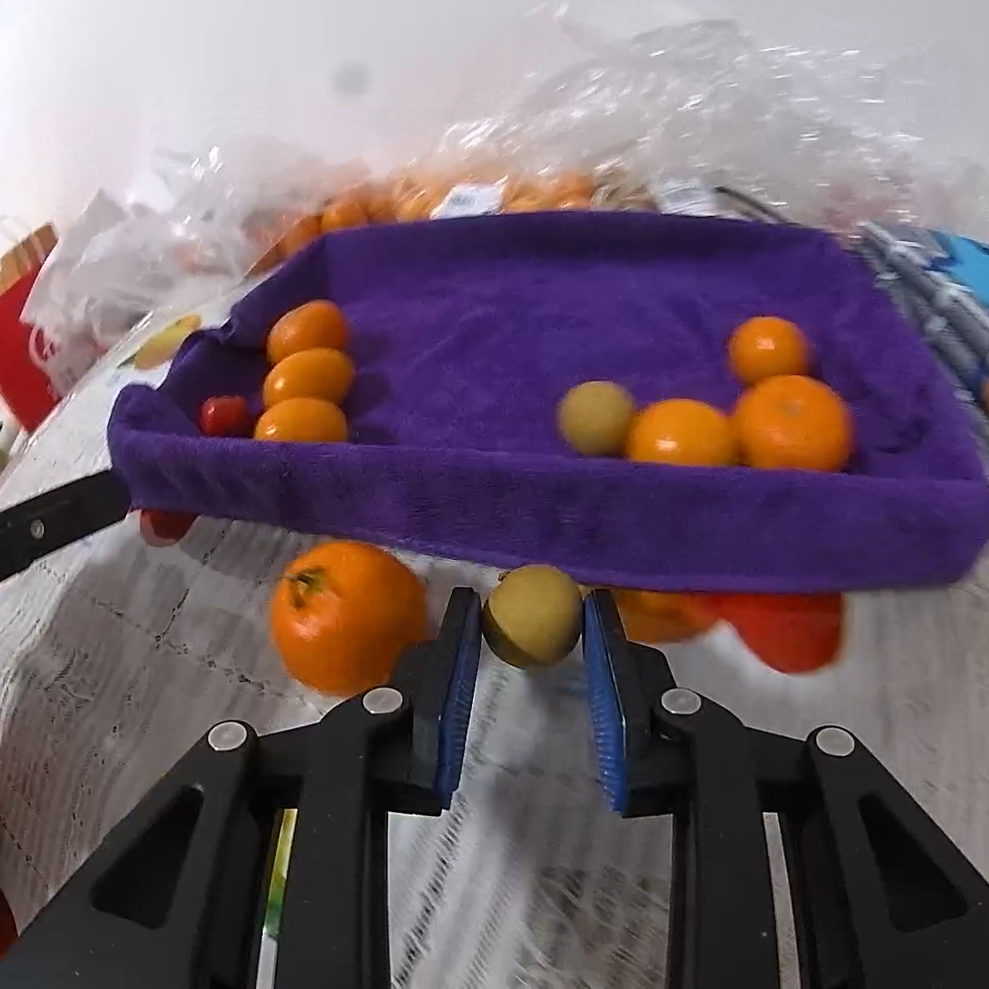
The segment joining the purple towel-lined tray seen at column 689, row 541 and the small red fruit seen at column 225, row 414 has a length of 19.1 cm.
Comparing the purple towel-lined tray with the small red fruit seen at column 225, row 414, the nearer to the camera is the purple towel-lined tray.
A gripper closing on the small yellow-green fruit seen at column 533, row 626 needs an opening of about 2.2 cm.
